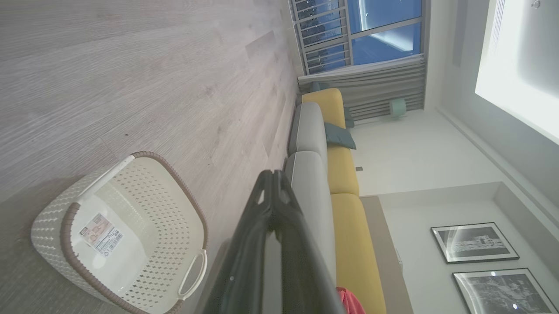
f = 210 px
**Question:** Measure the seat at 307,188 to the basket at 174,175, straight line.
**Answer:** 126.6 cm.

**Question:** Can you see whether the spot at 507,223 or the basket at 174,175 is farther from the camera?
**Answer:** The spot at 507,223.

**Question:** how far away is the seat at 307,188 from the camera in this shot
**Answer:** 163.3 cm.

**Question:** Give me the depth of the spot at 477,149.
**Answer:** 296.5 cm.

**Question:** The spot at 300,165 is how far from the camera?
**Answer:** 189.8 cm.

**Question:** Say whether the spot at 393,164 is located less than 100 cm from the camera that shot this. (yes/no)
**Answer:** No.

